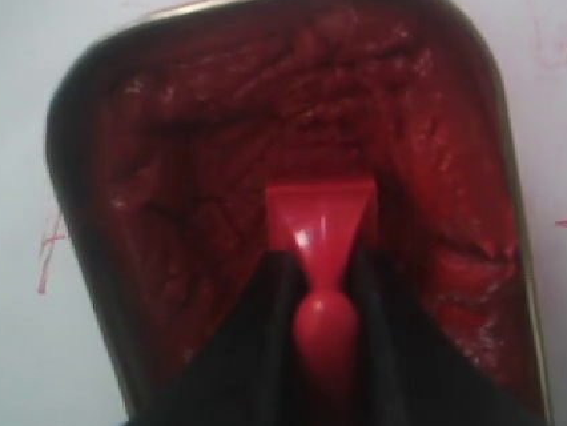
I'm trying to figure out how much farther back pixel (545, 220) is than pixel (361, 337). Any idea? ~2.1 inches.
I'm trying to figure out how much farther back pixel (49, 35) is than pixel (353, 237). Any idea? ~2.8 inches.
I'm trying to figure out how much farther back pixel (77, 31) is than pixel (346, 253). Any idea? ~2.7 inches.
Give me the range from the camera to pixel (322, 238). ~4.5 inches.
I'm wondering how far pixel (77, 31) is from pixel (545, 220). ~5.2 inches.
